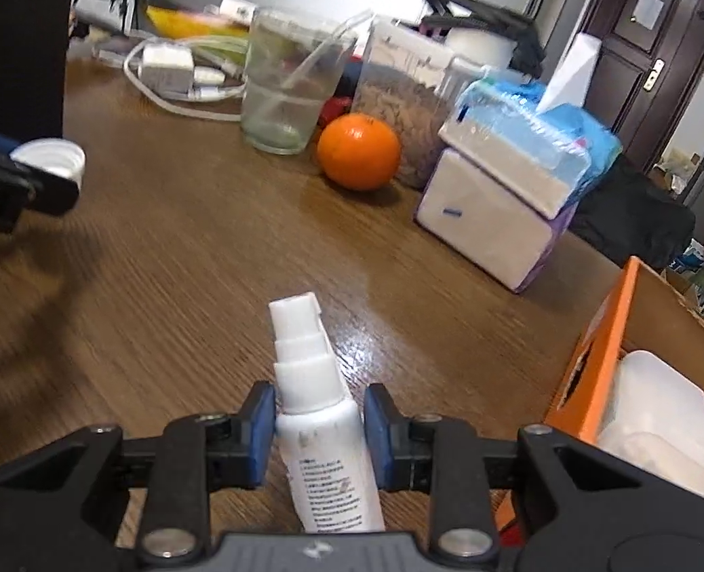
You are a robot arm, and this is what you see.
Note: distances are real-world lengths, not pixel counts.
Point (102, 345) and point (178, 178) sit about 160 millimeters from each other.
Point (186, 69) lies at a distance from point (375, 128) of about 195 millimeters.
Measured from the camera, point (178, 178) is 332 millimeters away.
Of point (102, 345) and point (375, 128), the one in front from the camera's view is point (102, 345).
